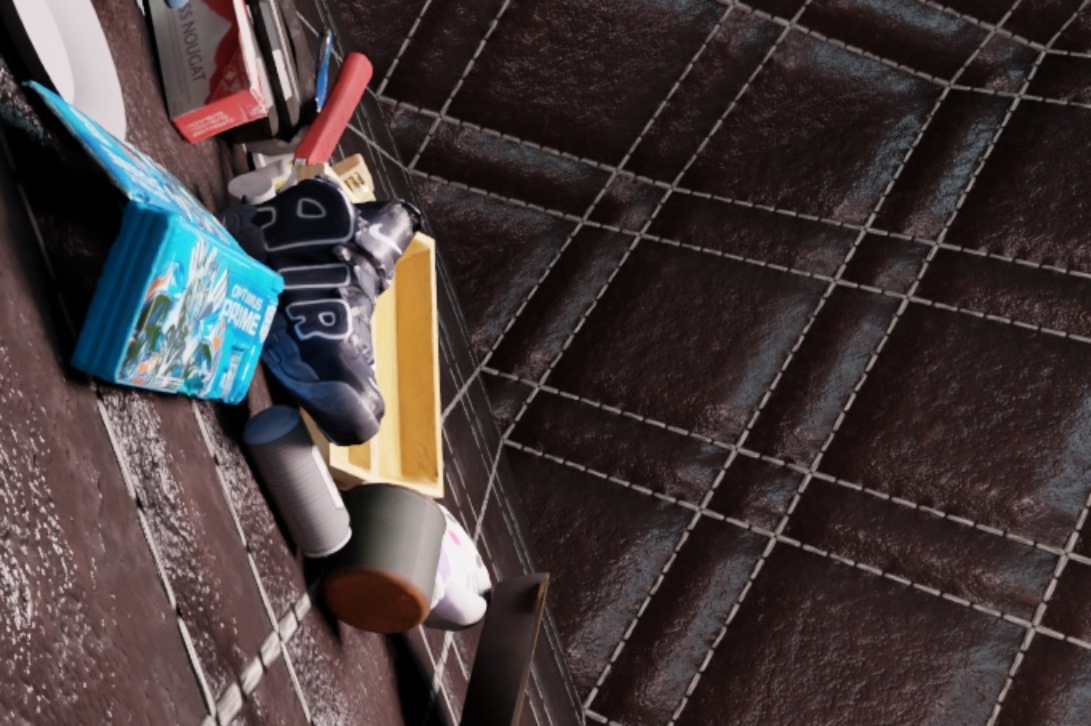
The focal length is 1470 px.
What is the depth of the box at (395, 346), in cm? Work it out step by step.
Edges: (359, 154), (372, 484)
Actual size: about 28.5 cm
Apparent size = sqrt((372 - 359)^2 + (484 - 154)^2) = 330 px
Distance = focal length * actual size / apparent size = 1470 * 28.5 / 330 = 127.0 cm
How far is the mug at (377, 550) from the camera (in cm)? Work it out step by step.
Edges: (382, 484), (382, 634)
Actual size: about 11.1 cm
Apparent size = 634 - 484 = 150 px
Distance = focal length * actual size / apparent size = 1470 * 11.1 / 150 = 108.8 cm
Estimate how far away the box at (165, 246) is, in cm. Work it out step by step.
Edges: (27, 82), (242, 401)
Actual size: about 21.9 cm
Apparent size = sqrt((242 - 27)^2 + (401 - 82)^2) = 385 px
Distance = focal length * actual size / apparent size = 1470 * 21.9 / 385 = 83.6 cm
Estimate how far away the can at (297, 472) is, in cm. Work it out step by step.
Edges: (261, 410), (333, 554)
Actual size: about 11.2 cm
Apparent size = sqrt((333 - 261)^2 + (554 - 410)^2) = 161 px
Distance = focal length * actual size / apparent size = 1470 * 11.2 / 161 = 102.3 cm
